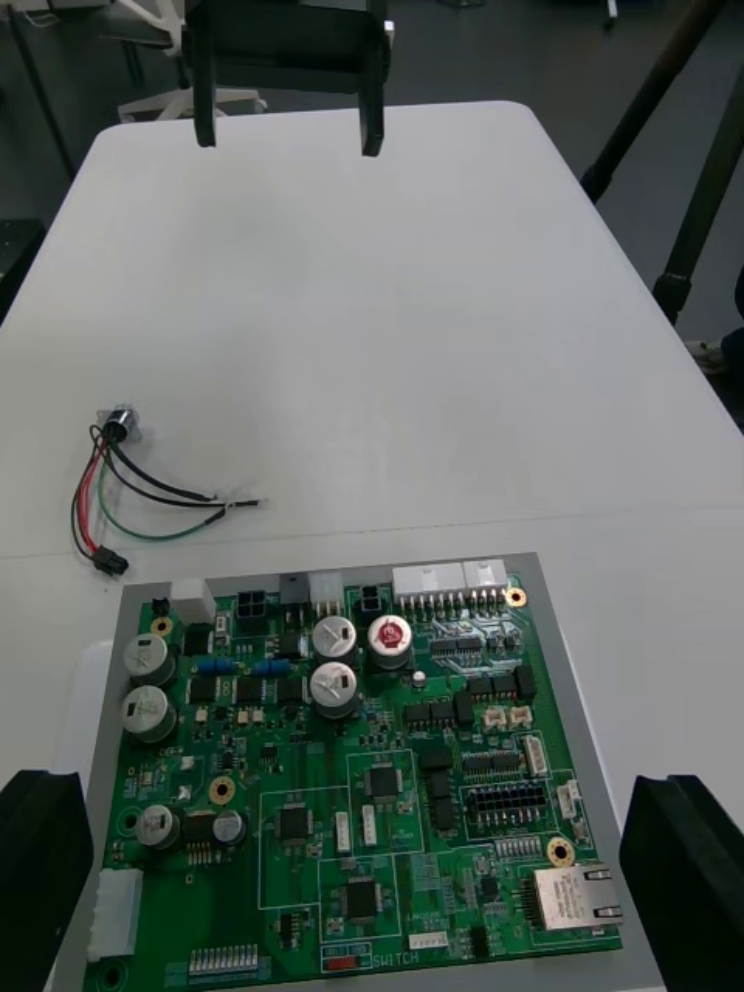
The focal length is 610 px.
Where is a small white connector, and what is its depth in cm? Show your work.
Position in the image: (117, 901)
Edges: (95, 913), (136, 918)
Size in pixels = sqrt((136 - 95)^2 + (918 - 913)^2) = 41 px
Physical size ≈ 1.3 cm
Distance = focal length * physical size / size in pixels = 610 * 1.3 / 41 = 19.3 cm
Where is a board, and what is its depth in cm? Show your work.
Position in the image: (456, 800)
Edges: (112, 802), (571, 758)
Size in pixels = sqrt((571 - 112)^2 + (802 - 758)^2) = 461 px
Physical size ≈ 17.1 cm
Distance = focal length * physical size / size in pixels = 610 * 17.1 / 461 = 22.6 cm
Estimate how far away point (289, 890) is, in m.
0.204
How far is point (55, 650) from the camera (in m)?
0.413
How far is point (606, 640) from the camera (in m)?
0.407
